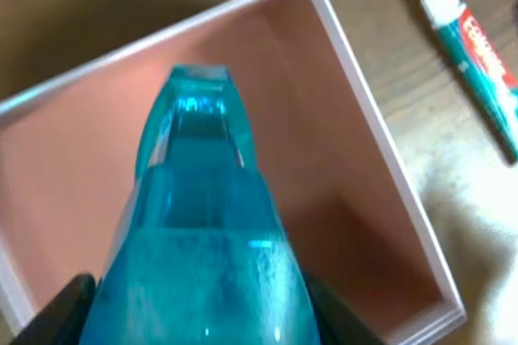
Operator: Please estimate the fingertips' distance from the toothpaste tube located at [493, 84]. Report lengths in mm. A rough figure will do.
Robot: 320 millimeters
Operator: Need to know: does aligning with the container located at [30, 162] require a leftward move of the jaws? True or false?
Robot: true
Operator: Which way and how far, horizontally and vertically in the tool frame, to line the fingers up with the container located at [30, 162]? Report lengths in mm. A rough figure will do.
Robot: left 106 millimeters, down 80 millimeters
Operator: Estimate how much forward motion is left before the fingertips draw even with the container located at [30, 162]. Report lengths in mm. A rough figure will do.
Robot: 189 millimeters
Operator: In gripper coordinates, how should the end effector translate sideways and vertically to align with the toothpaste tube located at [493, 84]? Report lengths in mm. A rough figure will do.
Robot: right 203 millimeters, down 47 millimeters
